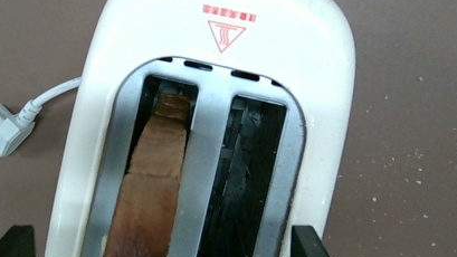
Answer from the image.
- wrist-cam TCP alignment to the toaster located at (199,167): 1.4 cm to the right, 1.4 cm up.
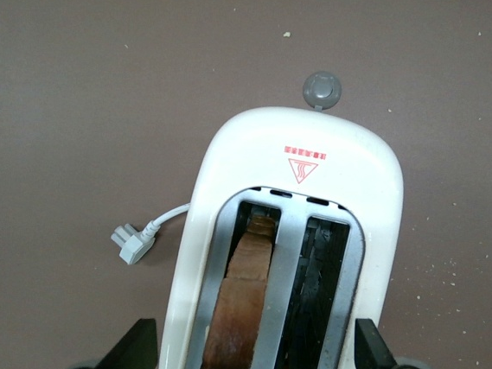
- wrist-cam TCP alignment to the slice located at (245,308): 0.3 cm to the left, 2.1 cm up.
